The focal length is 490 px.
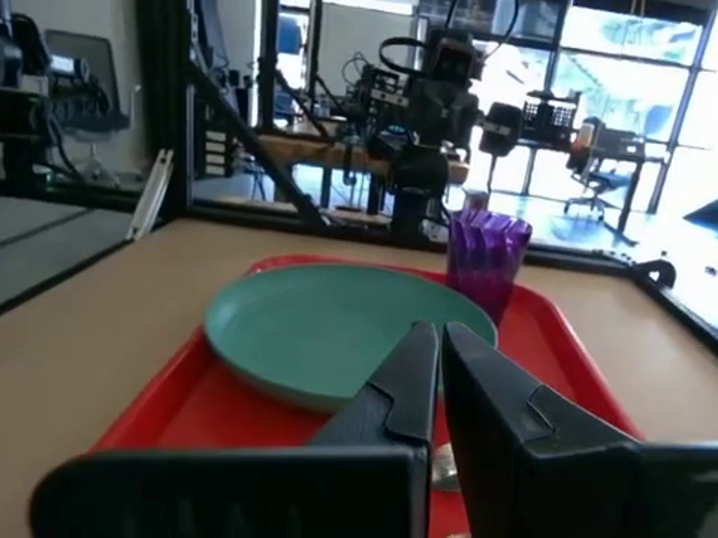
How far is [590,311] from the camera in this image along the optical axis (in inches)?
24.91

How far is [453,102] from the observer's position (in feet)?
1.79

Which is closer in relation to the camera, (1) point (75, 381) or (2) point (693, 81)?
(1) point (75, 381)

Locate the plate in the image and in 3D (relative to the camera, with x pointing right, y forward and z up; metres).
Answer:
(314, 336), at (-0.041, 0.478, -0.066)

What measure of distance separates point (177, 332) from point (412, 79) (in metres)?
0.37

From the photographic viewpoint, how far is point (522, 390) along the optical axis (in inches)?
2.80

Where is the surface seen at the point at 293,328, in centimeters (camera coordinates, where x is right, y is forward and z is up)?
(-6.3, 48.8, -5.8)

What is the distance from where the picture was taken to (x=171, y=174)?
791 mm

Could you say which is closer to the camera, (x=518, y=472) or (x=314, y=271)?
(x=518, y=472)

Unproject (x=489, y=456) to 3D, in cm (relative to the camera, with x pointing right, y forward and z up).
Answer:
(2.0, 7.2, -2.8)

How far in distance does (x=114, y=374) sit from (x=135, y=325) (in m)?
0.08

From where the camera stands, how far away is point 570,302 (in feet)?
2.15

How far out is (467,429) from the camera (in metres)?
0.08

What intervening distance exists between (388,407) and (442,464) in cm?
27.9

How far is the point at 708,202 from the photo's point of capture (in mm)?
4572

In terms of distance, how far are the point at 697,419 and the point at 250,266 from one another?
530mm

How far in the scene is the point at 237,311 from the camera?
1.534ft
